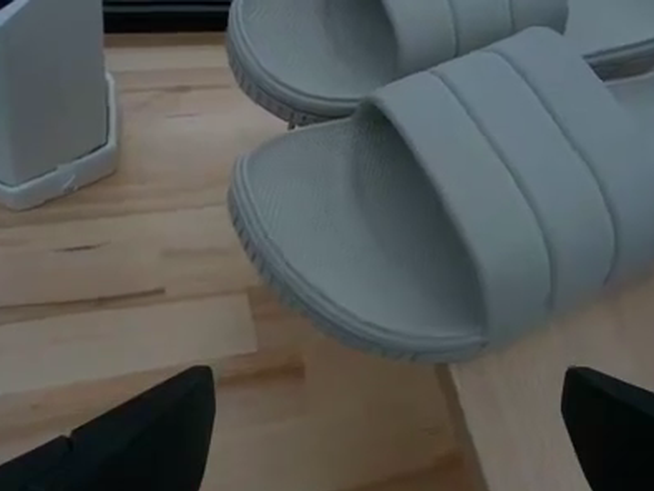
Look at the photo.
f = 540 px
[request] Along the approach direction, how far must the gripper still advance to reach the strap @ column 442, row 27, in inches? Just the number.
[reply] 5.4
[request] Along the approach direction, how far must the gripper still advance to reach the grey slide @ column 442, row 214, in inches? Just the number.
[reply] 3.5
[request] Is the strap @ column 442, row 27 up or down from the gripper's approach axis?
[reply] up
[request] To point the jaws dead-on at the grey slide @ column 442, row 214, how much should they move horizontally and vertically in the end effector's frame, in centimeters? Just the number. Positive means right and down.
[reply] (2.5, -2.1)
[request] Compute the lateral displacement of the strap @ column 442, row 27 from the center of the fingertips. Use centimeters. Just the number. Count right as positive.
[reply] 2.9
